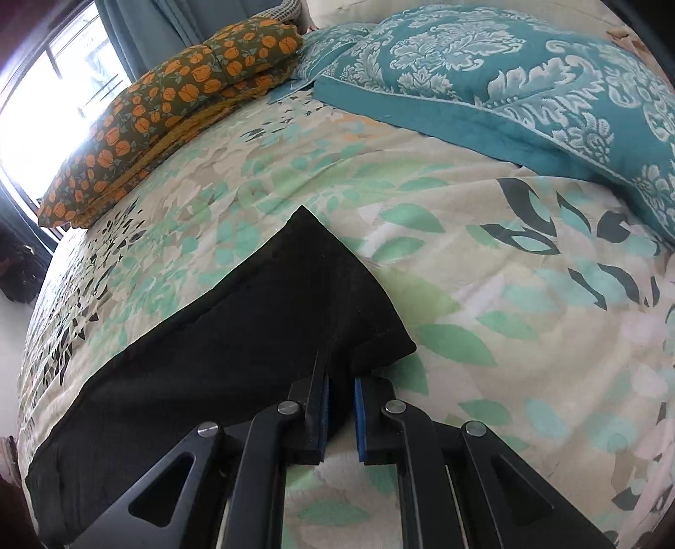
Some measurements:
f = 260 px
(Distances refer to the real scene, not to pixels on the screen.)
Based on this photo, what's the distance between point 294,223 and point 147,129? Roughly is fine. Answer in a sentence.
My estimate is 63 centimeters.
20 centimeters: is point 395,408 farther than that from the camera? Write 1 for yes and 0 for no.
0
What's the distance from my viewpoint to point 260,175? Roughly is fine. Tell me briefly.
Depth: 26 centimeters.
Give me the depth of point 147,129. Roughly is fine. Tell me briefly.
Looks like 42 centimeters.
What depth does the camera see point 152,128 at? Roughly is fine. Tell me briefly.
Roughly 42 centimeters.
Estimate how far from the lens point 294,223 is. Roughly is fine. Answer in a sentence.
The depth is 18 centimeters.
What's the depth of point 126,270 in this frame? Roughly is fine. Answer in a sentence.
It's about 27 centimeters away.
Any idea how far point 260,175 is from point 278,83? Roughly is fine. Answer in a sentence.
That's roughly 52 centimeters.
